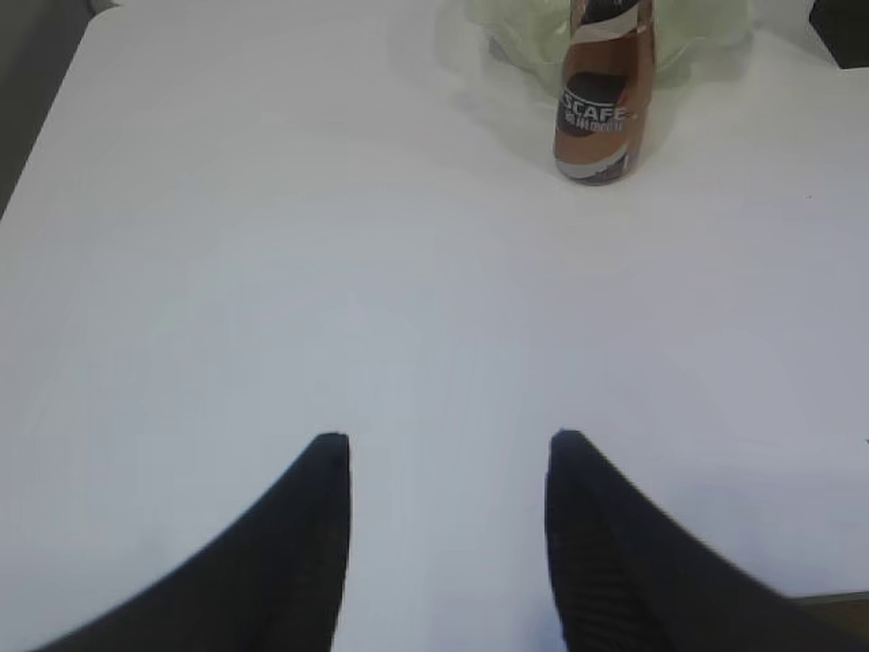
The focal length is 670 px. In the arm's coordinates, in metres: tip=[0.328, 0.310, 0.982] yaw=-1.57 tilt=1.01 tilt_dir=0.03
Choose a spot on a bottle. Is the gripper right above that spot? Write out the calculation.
Bottle: pixel (611, 55)
Where the gripper would land: below the image
Error right in the image ~ 0.093 m
Error up in the image ~ 0.304 m
Image right, in the arm's axes = (cos(yaw), sin(yaw)) = (cos(-1.57), sin(-1.57)) = (0.001, -1.000)
Image up, in the arm's axes = (-sin(yaw), cos(yaw)) = (1.000, 0.001)
Move = error right * image right + error up * image up = 0.093 * (0.001, -1.000) + 0.304 * (1.000, 0.001) = (0.304, -0.093) m
New position = tip + move = (0.328, 0.310) + (0.304, -0.093) = (0.632, 0.217) m
Distance to move = sqrt(0.304**2 + (-0.093)**2) = 0.318 m
Lined up (within 0.02 m)? 0.318 >= 0.02, so no
